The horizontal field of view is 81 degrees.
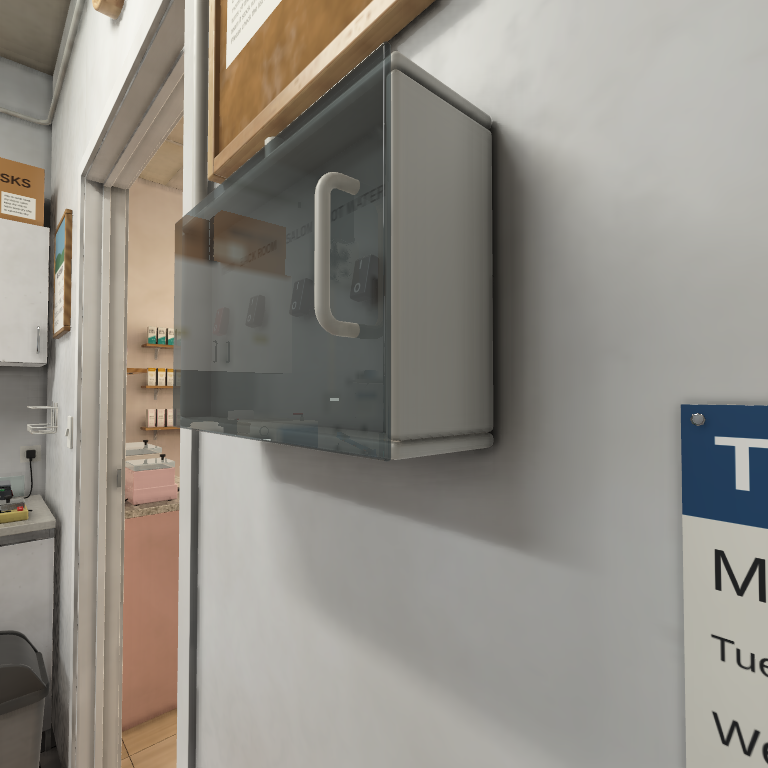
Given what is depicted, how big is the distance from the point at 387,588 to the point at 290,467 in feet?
0.573

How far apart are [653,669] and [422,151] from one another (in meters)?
0.295

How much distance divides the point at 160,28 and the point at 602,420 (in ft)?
3.630

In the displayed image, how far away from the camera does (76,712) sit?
4.768 feet

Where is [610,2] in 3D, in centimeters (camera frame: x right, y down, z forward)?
(12.3, -20.7, 24.4)

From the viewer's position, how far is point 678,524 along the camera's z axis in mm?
217

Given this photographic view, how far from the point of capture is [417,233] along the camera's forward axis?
0.812 ft

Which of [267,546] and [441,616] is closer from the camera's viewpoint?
[441,616]

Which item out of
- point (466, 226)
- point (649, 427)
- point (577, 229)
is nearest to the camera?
point (649, 427)

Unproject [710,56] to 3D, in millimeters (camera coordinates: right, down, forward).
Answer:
(152, -153, 210)

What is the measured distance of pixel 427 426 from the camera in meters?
0.250

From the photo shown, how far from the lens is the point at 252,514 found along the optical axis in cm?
55.1

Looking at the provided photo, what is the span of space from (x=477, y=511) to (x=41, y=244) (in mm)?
2375

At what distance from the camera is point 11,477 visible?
2.120 m

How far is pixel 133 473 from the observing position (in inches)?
77.13

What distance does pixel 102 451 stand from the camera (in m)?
1.502

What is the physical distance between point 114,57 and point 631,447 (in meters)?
1.549

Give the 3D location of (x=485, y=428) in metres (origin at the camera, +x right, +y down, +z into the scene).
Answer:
(0.065, 0.028, 0.287)

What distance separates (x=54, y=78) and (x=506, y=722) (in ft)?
10.099

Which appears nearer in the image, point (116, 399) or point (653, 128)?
point (653, 128)

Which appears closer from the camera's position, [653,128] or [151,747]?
[653,128]

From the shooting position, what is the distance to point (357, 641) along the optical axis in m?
0.396

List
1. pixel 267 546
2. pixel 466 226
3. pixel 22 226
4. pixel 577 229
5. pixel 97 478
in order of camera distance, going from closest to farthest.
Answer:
pixel 577 229 < pixel 466 226 < pixel 267 546 < pixel 97 478 < pixel 22 226
